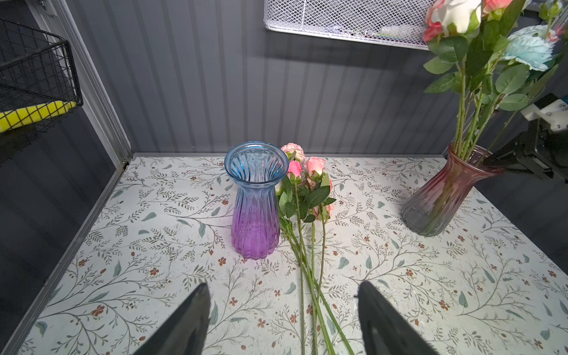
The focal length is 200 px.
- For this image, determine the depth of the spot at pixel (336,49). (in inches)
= 21.3
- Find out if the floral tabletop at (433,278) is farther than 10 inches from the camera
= yes
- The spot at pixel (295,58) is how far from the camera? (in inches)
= 21.3
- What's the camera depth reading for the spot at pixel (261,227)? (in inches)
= 14.8
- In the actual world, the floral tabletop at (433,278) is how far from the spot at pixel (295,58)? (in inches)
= 23.5
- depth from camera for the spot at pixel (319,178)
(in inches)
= 21.1
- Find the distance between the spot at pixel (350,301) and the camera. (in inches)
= 15.8
